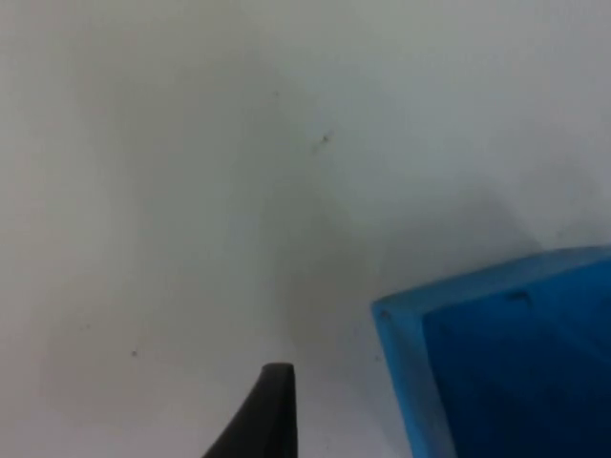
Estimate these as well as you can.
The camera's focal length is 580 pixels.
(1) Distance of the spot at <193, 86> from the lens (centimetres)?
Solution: 15.0
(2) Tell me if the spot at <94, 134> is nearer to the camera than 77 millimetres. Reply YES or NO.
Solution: NO
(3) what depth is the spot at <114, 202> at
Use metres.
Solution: 0.146
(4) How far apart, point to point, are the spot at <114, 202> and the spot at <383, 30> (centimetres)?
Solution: 8.2
